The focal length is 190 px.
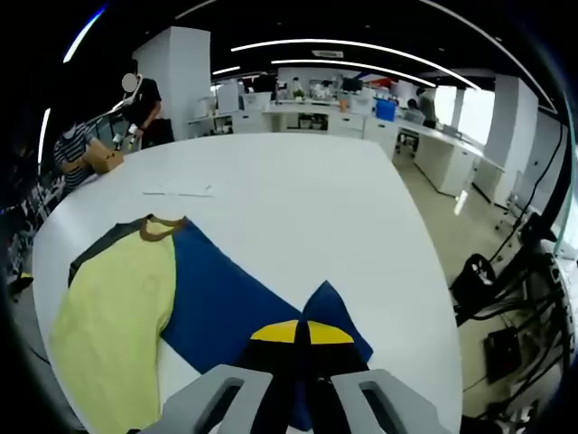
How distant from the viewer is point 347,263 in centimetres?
24.0

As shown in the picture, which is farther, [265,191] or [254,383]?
[265,191]

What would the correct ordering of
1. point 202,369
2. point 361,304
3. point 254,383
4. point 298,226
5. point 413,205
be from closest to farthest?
point 254,383 → point 202,369 → point 361,304 → point 298,226 → point 413,205

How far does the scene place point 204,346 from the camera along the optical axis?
0.152m

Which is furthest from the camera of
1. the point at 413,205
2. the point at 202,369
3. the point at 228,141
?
the point at 228,141

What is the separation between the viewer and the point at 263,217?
1.083 ft

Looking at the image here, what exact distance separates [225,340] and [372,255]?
21.1 cm

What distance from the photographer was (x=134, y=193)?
443mm

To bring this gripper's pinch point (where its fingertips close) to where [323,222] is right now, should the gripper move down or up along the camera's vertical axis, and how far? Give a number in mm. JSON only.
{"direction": "up", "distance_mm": 70}

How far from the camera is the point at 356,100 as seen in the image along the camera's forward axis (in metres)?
1.629

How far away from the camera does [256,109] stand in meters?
1.934

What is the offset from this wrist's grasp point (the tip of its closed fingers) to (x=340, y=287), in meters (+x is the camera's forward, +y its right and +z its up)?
(0.082, 0.037, -0.009)

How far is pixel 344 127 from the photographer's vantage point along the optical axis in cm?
186.2

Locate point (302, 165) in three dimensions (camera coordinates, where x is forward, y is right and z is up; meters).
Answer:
(0.514, 0.012, 0.186)

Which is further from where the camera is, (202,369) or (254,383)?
(202,369)

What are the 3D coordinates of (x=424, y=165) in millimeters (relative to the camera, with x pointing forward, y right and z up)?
(2326, 1932, 1013)

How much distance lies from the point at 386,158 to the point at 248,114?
200.5 centimetres

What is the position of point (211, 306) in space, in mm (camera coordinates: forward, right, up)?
(193, -98, -85)

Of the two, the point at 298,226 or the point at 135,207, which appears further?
the point at 135,207

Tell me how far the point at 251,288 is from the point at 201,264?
8.6 cm

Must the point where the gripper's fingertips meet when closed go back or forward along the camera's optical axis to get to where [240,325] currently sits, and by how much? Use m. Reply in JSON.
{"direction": "forward", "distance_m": 0.048}

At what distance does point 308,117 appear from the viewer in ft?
13.513

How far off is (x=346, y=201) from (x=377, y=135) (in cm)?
195.5

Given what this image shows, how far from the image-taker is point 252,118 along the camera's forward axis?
1.987 metres

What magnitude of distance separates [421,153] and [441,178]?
72.5 centimetres

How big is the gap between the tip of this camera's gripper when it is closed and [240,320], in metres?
0.096

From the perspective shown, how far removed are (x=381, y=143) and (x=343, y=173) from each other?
6.074 ft
